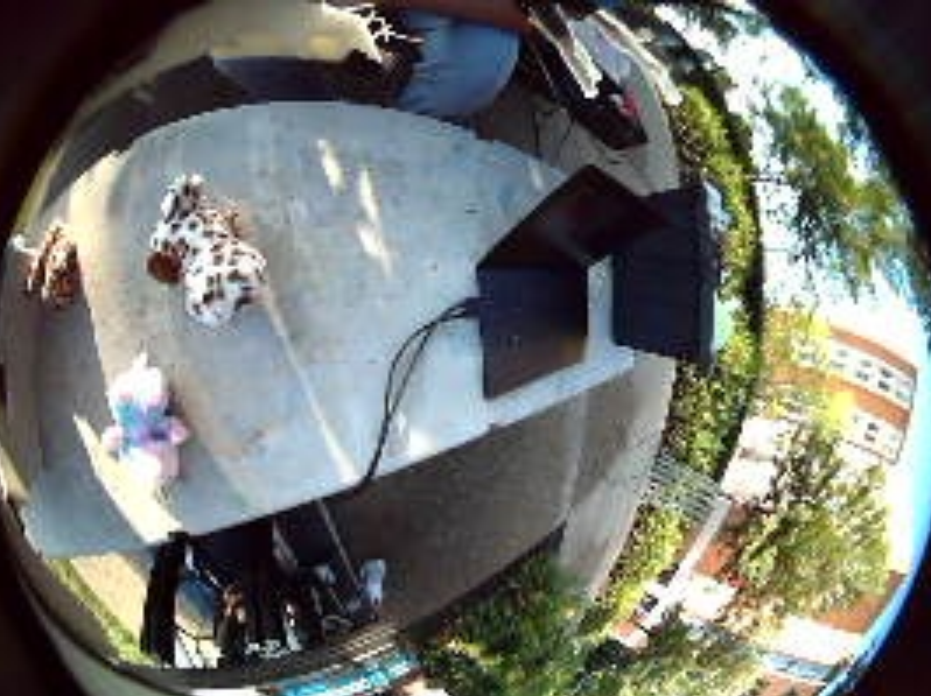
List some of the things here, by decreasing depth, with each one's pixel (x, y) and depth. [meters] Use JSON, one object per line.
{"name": "black laptop", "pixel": [533, 288], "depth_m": 0.495}
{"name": "black cable", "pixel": [418, 337], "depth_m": 0.399}

